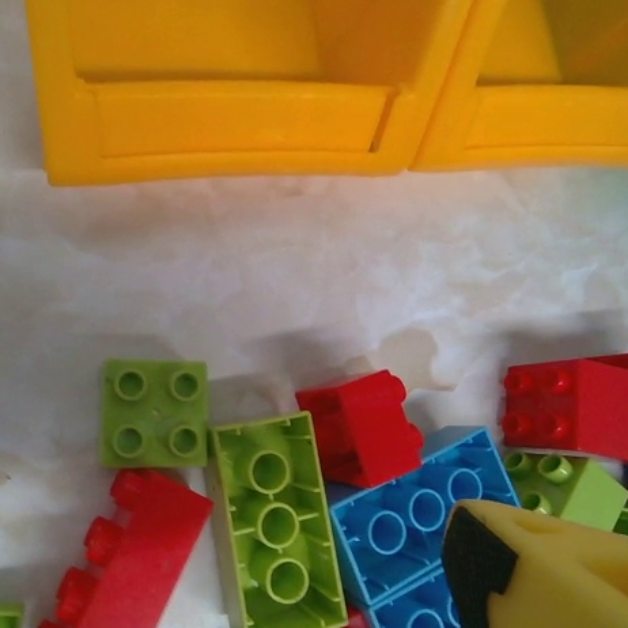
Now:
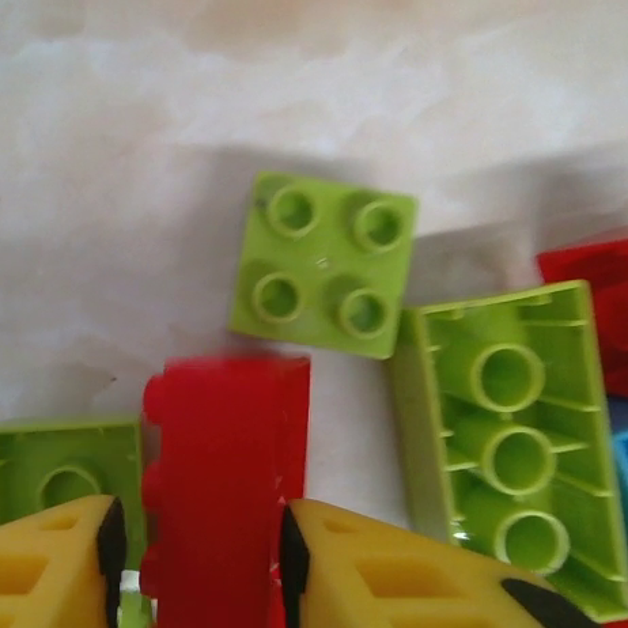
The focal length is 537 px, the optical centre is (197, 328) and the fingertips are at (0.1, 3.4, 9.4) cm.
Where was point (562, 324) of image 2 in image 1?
[300, 437]
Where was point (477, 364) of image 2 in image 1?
[252, 464]
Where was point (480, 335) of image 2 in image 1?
[256, 444]
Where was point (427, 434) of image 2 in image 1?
[222, 510]
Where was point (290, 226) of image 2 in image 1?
[130, 393]
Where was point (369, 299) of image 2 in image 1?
[186, 431]
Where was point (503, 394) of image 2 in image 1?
[267, 482]
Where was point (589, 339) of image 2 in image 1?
[314, 447]
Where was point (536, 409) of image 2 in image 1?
[293, 492]
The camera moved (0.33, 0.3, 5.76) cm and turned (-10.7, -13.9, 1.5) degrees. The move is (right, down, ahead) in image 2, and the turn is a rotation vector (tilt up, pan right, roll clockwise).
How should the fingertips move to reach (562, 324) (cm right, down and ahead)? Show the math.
Same point in image 1: (300, 437)
Lens distortion: small
Without the rotation = (300, 437) rotated by (10.7, 13.9, -1.5) degrees = (443, 335)
Disparity in x = 443 − 562 = -119 px
Pixels from centre = 443 − 197 = 246 px
Depth = (focal length × move right − pixels from centre × move ahead) / disparity = (537 × 0.33 − 246 × 5.76) / (-119) = (177.21 − 1416.96) / (-119) = -1239.75 / (-119) = 10.4 cm
Right of the camera = (x − centre x) × depth / focal length = (562 − 197) × 10.4 / 537 = 7.1 cm
Down from the camera = (y − centre y) × depth / focal length = (324 − 328) × 10.4 / 537 = -0.1 cm
From the fingertips = (right, down, depth) − fingertips = (7.1, -0.1, 10.4) − (0.1, 3.4, 9.4) = (7.0, -3.5, 1.0) cm
Would the fingertips close on that exact spot? no
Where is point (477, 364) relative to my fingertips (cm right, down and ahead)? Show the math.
Same point in image 1: (252, 464)
Lens distortion: small
Without the rotation = (252, 464) rotated by (10.7, 13.9, -1.5) degrees = (389, 362)
Disparity in x = 389 − 477 = -88 px
Pixels from centre = 389 − 197 = 192 px
Depth = (focal length × move right − pixels from centre × move ahead) / disparity = (537 × 0.33 − 192 × 5.76) / (-88) = (177.21 − 1105.92) / (-88) = -928.71 / (-88) = 10.6 cm
Right of the camera = (x − centre x) × depth / focal length = (477 − 197) × 10.6 / 537 = 5.5 cm
Down from the camera = (y − centre y) × depth / focal length = (364 − 328) × 10.6 / 537 = 0.7 cm
From the fingertips = (right, down, depth) − fingertips = (5.5, 0.7, 10.6) − (0.1, 3.4, 9.4) = (5.4, -2.7, 1.2) cm
Would the fingertips close on that exact spot? no
